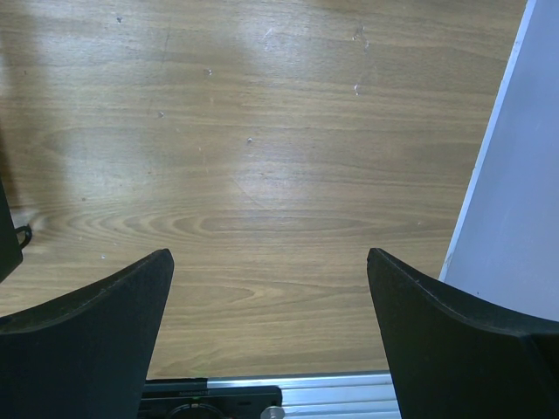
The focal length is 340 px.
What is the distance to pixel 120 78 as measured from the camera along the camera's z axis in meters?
0.250

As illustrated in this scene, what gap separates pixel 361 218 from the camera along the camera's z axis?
0.325m

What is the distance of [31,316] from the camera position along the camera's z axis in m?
0.079

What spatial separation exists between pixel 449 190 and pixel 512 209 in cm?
5.7

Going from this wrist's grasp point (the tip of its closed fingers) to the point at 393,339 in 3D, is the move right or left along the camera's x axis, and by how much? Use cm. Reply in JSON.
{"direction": "right", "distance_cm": 4.4}

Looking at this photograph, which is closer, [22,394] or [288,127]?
[22,394]

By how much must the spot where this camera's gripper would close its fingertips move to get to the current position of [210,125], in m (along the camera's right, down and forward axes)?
(-0.051, -0.088, 0.123)

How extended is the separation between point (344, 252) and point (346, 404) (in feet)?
0.732

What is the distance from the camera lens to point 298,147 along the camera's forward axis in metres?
0.289

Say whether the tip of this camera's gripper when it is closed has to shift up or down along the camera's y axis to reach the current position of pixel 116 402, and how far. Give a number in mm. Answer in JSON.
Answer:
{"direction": "down", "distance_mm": 36}

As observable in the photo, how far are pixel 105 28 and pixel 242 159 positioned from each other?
0.134 meters

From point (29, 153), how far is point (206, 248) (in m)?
0.159

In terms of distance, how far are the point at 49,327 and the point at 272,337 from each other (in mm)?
321

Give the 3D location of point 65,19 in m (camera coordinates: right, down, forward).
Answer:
(-0.148, -0.131, 0.232)

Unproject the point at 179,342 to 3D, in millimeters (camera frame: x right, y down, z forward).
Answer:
(-107, 137, 356)

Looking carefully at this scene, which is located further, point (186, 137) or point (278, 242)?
point (278, 242)

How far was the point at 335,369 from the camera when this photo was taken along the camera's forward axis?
1.321 feet

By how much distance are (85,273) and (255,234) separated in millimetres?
160

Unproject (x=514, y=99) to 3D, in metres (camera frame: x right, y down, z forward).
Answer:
(0.201, -0.098, 0.294)

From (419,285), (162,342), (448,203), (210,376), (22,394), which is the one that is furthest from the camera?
(210,376)

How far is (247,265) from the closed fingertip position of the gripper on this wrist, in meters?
0.185

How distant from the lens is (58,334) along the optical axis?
0.241ft

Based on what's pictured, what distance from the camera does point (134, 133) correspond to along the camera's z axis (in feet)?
0.878

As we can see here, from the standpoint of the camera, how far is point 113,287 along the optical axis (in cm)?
10.0

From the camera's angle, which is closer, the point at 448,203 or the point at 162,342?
the point at 448,203

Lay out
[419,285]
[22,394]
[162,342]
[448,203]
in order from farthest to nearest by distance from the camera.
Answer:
1. [162,342]
2. [448,203]
3. [419,285]
4. [22,394]

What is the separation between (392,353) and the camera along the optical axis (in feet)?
0.382
